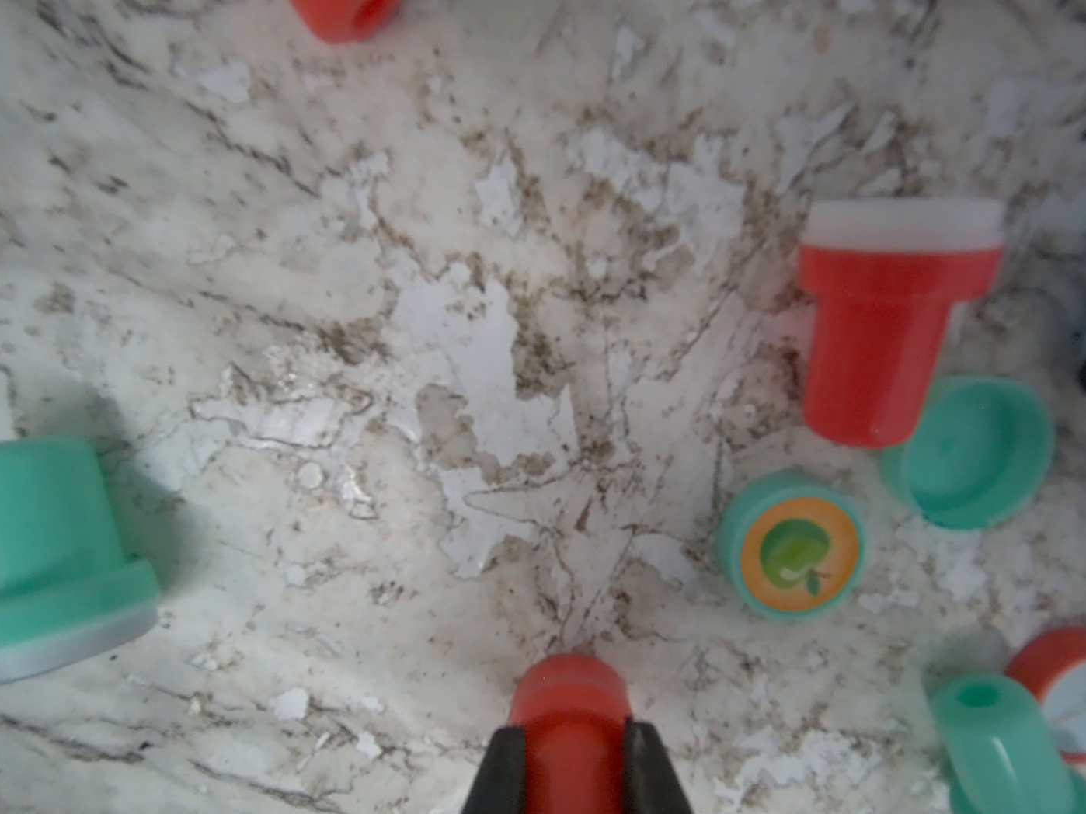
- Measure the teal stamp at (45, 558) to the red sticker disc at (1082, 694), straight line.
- 195 mm
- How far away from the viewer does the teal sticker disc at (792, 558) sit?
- 98 mm
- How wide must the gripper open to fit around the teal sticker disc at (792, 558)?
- 26 mm
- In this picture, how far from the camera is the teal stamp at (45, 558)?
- 84 mm
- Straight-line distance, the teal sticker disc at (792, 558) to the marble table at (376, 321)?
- 87 mm
